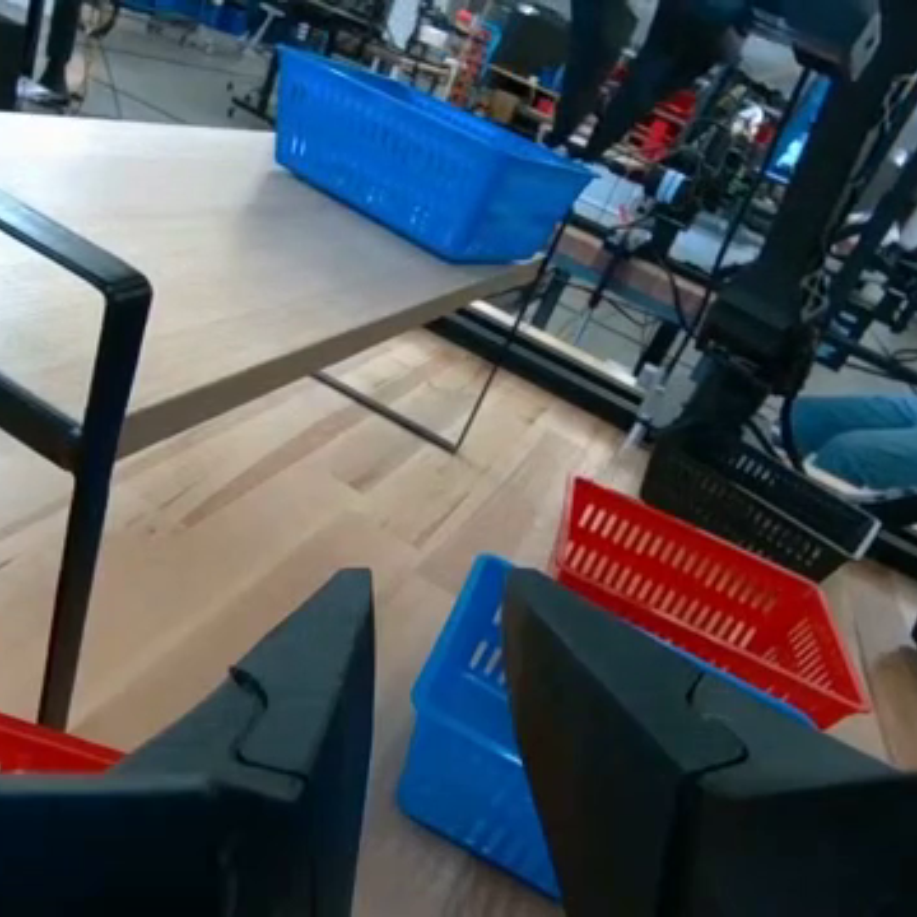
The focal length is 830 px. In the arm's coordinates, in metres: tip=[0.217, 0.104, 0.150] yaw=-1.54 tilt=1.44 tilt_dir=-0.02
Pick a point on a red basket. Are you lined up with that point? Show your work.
Red basket: pixel (689, 587)
Spot straight below the gripper: below the picture
Offset right in the picture ≈ 0.234 m
Offset up in the picture ≈ 0.300 m
Picture right, in the arm's axes = (cos(yaw), sin(yaw)) = (cos(-1.54), sin(-1.54)) = (0.031, -1.000)
Picture up, in the arm's axes = (-sin(yaw), cos(yaw)) = (1.000, 0.031)
Move = offset right * picture right + offset up * picture up = 0.234 * (0.031, -1.000) + 0.300 * (1.000, 0.031) = (0.307, -0.225) m
Target = tip + move = (0.217, 0.104) + (0.307, -0.225) = (0.524, -0.121) m
Length of the move = sqrt(0.307^2 + (-0.225)^2) = 0.381 m
Lined up (within 0.02 m)? 0.381 >= 0.02, so no
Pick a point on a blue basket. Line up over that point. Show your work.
Blue basket: pixel (467, 189)
Spot straight below the gripper: below the picture
Offset right in the picture ≈ 0.031 m
Offset up in the picture ≈ 0.327 m
Picture right, in the arm's axes = (cos(yaw), sin(yaw)) = (cos(-1.54), sin(-1.54)) = (0.031, -1.000)
Picture up, in the arm's axes = (-sin(yaw), cos(yaw)) = (1.000, 0.031)
Move = offset right * picture right + offset up * picture up = 0.031 * (0.031, -1.000) + 0.327 * (1.000, 0.031) = (0.328, -0.021) m
Target = tip + move = (0.217, 0.104) + (0.328, -0.021) = (0.545, 0.083) m
Length of the move = sqrt(0.328^2 + (-0.021)^2) = 0.329 m
Lined up before moving (within 0.02 m)? 0.329 >= 0.02, so no
